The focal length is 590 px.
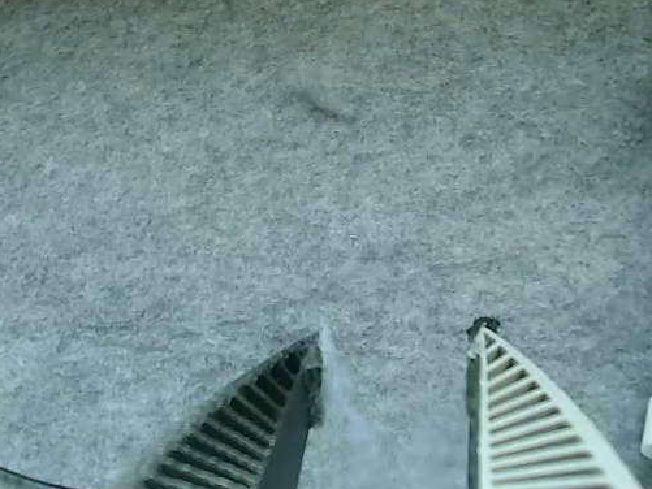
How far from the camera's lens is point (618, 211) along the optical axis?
8.42 inches

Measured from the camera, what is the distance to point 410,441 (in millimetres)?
188

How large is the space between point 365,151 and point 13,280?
0.504 feet

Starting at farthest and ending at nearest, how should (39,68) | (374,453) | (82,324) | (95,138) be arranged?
(39,68) > (95,138) > (82,324) > (374,453)

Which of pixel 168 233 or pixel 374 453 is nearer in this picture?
pixel 374 453

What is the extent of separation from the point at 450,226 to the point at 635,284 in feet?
0.22

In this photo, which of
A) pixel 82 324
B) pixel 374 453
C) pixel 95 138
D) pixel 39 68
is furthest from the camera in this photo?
pixel 39 68

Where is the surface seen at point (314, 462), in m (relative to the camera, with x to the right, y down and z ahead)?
(-0.004, 0.071, 0.189)

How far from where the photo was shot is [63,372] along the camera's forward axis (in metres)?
0.22

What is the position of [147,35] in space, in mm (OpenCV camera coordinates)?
(-89, -104, 302)

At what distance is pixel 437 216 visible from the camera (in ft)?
0.74

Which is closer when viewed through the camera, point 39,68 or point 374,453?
point 374,453

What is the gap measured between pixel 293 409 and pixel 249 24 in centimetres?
23.0

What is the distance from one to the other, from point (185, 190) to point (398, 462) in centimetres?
14.1

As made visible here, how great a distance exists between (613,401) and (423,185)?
10.3 centimetres

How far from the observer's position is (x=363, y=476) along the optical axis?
185 mm

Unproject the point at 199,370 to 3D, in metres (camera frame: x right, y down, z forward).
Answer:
(-0.045, 0.045, 0.212)

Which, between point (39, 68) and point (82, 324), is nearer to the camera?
point (82, 324)

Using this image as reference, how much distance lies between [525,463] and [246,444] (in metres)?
0.04

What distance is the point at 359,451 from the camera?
7.43 inches

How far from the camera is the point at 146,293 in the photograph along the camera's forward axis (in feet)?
0.76

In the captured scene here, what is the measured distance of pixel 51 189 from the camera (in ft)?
0.87

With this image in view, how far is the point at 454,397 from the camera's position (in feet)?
0.63
